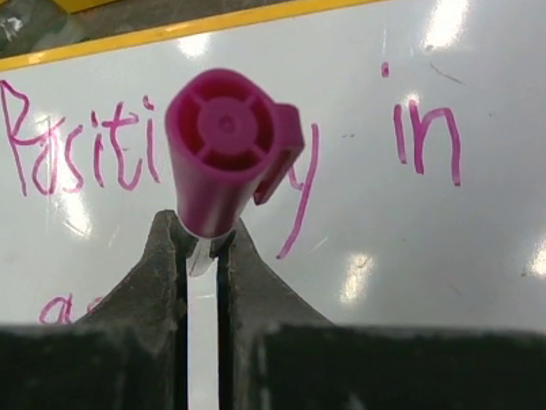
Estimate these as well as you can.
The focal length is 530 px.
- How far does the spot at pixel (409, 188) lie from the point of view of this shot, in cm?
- 19.7 cm
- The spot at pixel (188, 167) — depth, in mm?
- 65 mm
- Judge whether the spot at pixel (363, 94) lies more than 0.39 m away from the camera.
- No
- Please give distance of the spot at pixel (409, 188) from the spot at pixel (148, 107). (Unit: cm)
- 11.0 cm
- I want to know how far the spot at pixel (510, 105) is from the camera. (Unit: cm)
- 18.2 cm
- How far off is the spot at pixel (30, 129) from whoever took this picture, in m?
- 0.241 m
